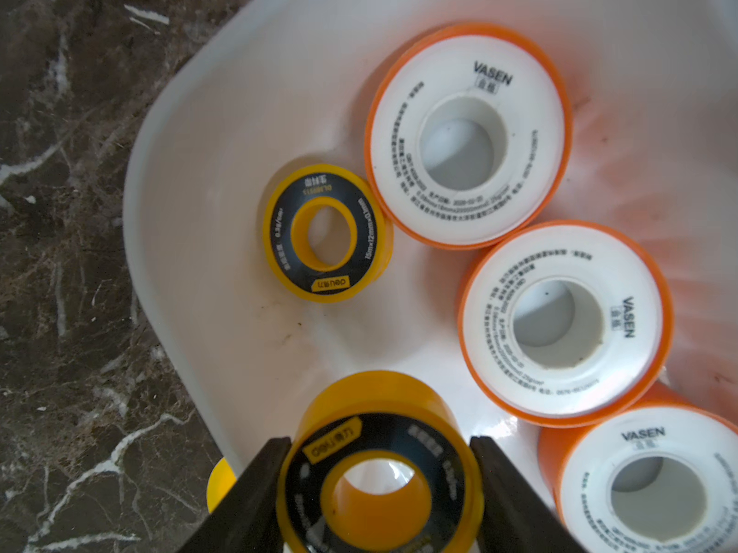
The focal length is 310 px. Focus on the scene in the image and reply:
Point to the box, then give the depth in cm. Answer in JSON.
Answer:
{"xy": [235, 311], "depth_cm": 12.1}

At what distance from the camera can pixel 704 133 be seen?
0.249 ft

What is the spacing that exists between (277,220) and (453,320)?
8.8 cm

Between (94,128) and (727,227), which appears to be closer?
(727,227)

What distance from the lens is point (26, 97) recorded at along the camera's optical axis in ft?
0.582

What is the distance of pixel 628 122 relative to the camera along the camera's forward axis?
9.4cm

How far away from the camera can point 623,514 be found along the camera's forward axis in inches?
4.75

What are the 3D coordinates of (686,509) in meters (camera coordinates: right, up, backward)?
(0.120, -0.083, -0.114)

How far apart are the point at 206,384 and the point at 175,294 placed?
0.029m

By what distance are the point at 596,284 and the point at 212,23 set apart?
7.89 inches

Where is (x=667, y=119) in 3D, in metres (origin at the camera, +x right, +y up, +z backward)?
(0.082, 0.041, -0.083)

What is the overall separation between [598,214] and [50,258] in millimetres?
286

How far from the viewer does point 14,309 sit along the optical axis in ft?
0.645

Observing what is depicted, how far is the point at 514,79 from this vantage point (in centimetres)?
10.5

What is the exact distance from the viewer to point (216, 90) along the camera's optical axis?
0.302 feet

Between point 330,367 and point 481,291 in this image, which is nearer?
point 481,291

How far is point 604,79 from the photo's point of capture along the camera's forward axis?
9.4cm

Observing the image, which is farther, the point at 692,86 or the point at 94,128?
the point at 94,128
